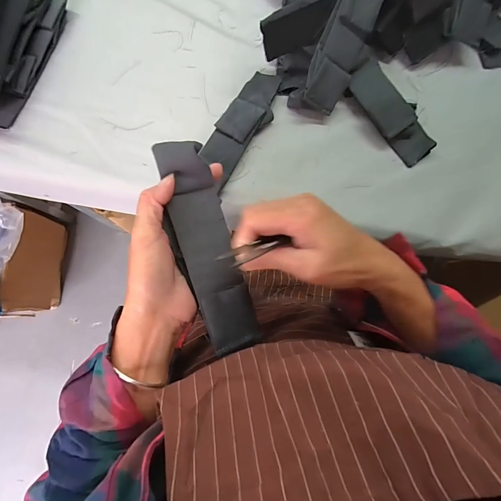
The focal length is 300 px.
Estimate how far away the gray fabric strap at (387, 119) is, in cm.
39.7
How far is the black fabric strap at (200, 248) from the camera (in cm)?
26.2
